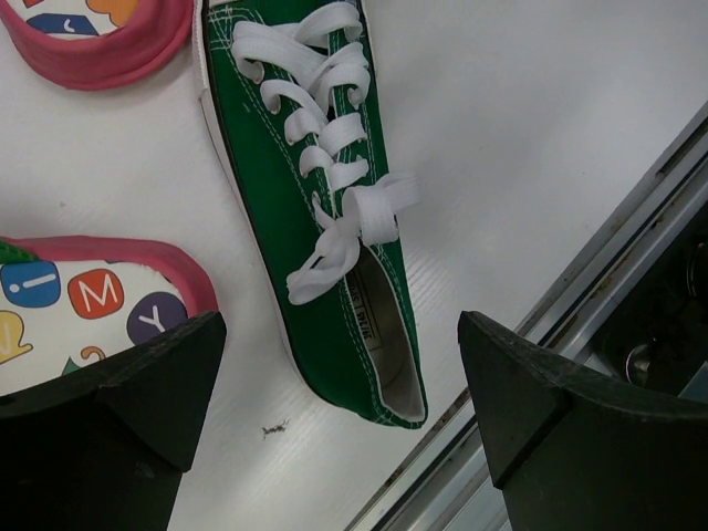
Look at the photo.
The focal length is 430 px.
In image pixel coordinates, with x growing rightward, does the soft green sneaker have a smaller x value than the pink-rimmed flip-flop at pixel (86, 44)? Answer: no
If the picture were mirrored horizontally, on which side of the soft green sneaker would the pink-rimmed flip-flop show up, left or right? Answer: right
